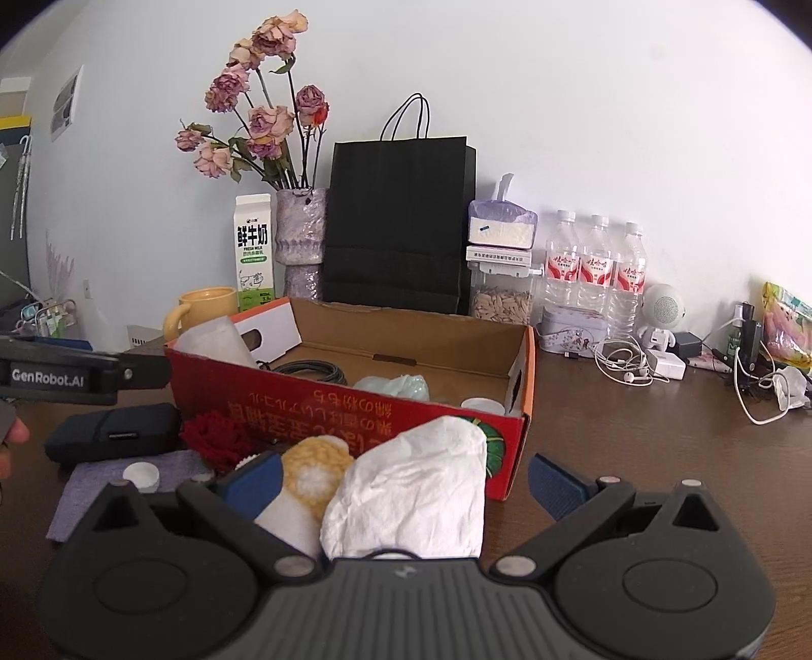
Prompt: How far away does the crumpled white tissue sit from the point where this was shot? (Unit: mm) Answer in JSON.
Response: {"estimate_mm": 172}

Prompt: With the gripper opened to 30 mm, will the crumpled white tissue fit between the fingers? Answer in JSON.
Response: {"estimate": false}

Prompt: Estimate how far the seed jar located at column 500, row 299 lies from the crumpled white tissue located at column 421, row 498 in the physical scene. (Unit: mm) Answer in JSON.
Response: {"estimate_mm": 459}

